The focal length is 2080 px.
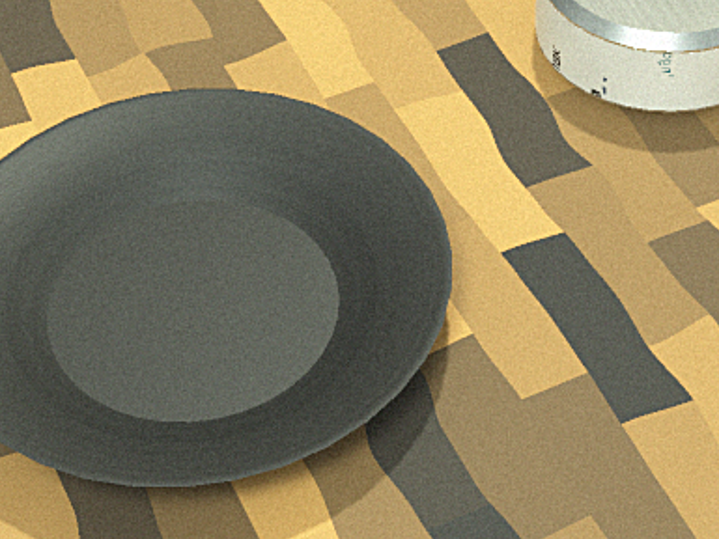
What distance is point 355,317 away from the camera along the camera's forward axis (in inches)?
24.19

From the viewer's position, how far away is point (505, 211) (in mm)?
650

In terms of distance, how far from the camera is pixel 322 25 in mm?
712

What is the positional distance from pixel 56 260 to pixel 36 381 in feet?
0.164

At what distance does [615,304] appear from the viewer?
2.045 ft

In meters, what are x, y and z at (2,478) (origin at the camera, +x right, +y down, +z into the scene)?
(-0.100, 0.059, 0.590)

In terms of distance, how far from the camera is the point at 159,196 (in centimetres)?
65.3

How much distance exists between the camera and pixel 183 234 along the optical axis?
64.4 cm

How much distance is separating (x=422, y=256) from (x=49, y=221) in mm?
117

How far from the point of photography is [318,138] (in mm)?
651

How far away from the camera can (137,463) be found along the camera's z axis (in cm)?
57.1

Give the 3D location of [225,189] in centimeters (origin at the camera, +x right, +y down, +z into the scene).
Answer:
(-4.2, -2.5, 65.4)

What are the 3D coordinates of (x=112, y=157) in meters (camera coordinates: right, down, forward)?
(-0.077, -0.035, 0.655)

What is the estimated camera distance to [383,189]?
0.636 metres
